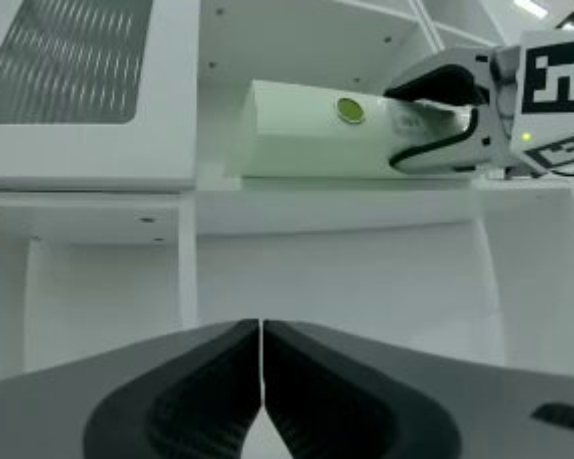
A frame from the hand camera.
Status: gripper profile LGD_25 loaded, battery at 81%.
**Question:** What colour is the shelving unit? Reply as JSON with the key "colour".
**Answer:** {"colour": "white"}

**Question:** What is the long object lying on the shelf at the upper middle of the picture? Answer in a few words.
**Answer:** A long pale box

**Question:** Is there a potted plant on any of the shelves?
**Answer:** No, there is no potted plant on the shelves.

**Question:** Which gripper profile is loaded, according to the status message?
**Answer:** The loaded gripper profile is LGD_25.

**Question:** Tell me how far into the scene the shelf at pixel (304, 201) sits, measured from the camera. (Unit: centimeters) Round it. Number only.
**Answer:** 35

**Question:** Range to the surface at (514, 239)? (Unit: centimeters) Round it. Number only.
**Answer:** 63

**Question:** distance between the surface at (470, 243) and the shelf at pixel (304, 201)? (Unit: centimeters) Round it. Number only.
**Answer:** 54

